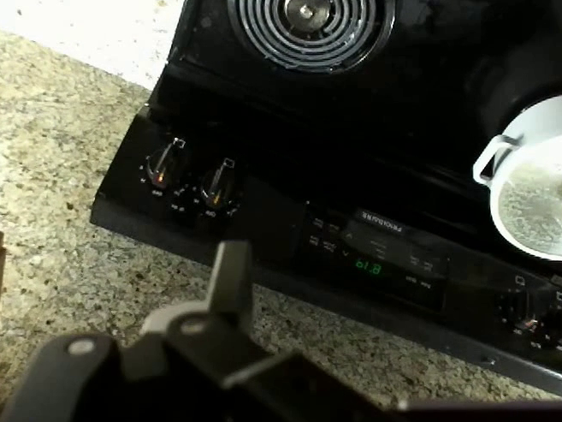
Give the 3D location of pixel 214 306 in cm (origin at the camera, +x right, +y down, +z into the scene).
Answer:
(-1.3, 1.9, 12.6)

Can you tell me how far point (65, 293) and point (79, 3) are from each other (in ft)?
1.55

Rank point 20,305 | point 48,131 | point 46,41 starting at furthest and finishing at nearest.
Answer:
point 46,41 → point 48,131 → point 20,305

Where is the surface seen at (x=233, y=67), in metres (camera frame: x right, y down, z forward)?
(-0.073, -0.220, 0.963)

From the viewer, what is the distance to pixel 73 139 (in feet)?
3.08

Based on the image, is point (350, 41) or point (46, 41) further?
point (46, 41)

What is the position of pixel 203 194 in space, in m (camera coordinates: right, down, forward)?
(-0.102, -0.021, 0.829)

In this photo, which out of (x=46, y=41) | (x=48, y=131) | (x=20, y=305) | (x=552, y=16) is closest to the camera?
(x=20, y=305)

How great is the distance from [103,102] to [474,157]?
60.2 centimetres

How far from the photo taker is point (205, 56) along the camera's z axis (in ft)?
3.14

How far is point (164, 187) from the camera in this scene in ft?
2.66

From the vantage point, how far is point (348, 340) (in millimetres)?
880

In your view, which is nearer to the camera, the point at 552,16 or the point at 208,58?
the point at 552,16

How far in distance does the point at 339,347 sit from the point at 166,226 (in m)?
0.29

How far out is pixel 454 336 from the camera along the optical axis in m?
0.88

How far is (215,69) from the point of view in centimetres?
97.1

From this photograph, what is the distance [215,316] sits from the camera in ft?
0.39

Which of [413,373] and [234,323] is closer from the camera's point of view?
[234,323]

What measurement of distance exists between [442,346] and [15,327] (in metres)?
0.56

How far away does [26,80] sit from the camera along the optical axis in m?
0.98

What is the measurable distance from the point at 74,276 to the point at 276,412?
758 millimetres

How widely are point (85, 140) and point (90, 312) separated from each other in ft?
0.95

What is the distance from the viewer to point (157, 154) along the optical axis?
83.5 cm
